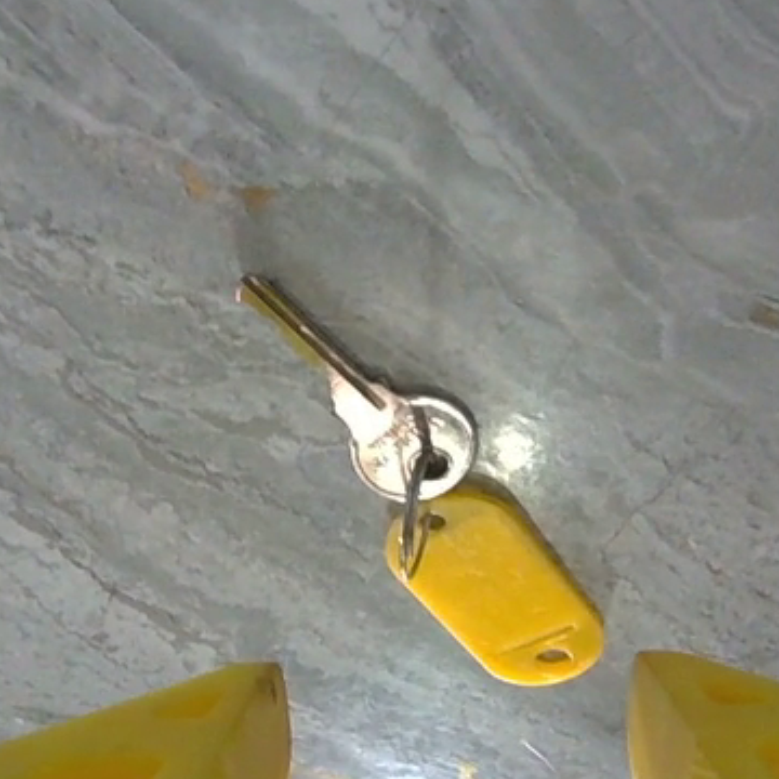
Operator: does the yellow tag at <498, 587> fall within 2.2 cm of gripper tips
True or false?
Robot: False
